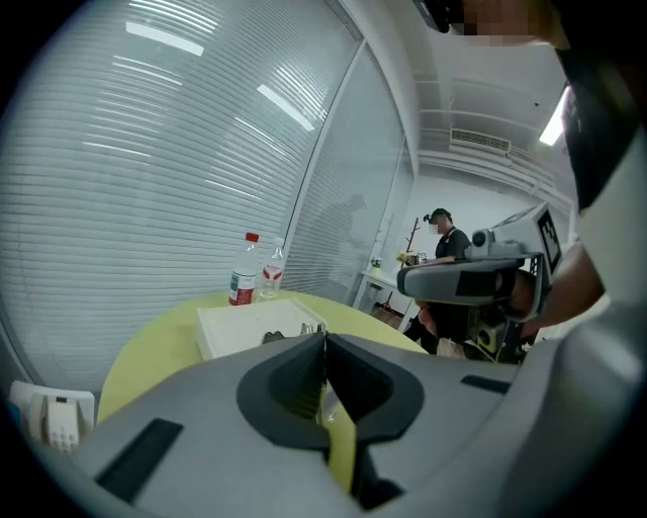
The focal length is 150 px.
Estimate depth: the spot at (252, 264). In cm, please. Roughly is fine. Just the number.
37
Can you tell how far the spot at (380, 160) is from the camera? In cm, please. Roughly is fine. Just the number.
108
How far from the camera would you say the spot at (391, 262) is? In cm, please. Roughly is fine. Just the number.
243
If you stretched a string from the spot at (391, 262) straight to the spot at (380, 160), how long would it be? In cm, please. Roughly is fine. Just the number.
174
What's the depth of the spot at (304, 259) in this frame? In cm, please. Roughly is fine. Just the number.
81
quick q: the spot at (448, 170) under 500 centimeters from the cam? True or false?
true
